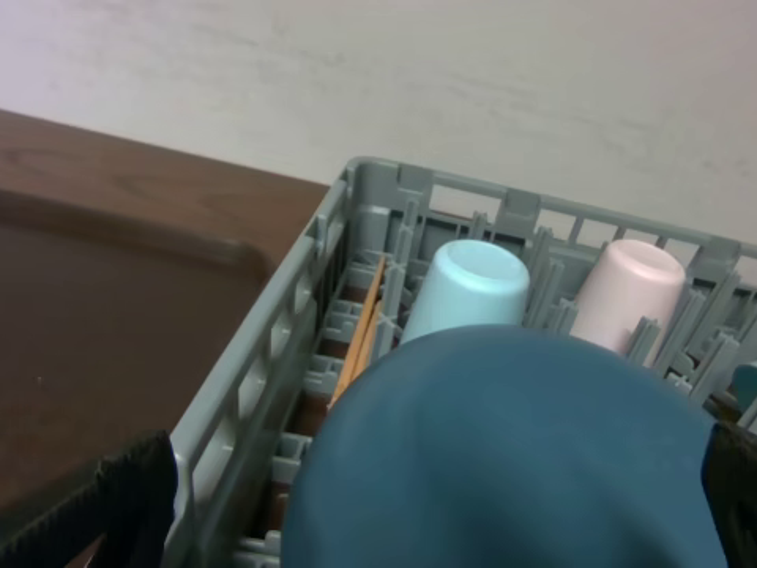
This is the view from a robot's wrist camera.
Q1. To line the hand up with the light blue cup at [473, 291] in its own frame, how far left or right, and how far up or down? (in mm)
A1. 15 right and 47 down

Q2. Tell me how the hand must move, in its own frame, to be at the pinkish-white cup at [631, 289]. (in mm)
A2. 123 right, 74 down and 235 forward

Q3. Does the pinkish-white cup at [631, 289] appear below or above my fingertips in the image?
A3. Above.

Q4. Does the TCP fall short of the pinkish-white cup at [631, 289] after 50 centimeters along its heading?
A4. No.

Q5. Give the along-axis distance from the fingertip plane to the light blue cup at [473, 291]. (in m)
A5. 0.174

